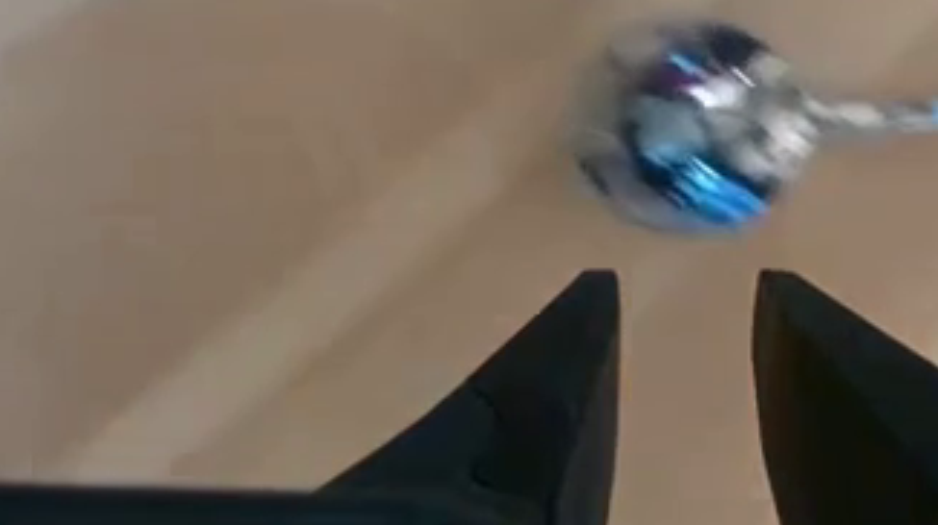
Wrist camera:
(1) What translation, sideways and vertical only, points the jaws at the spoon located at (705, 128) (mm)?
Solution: Right by 7 mm, up by 9 mm.
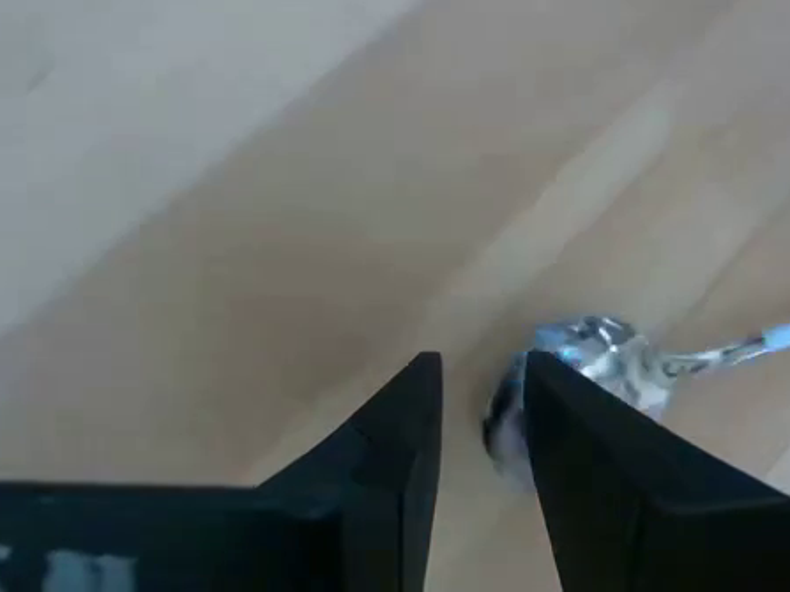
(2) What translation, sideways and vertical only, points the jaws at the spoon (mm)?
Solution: Right by 25 mm, up by 3 mm.
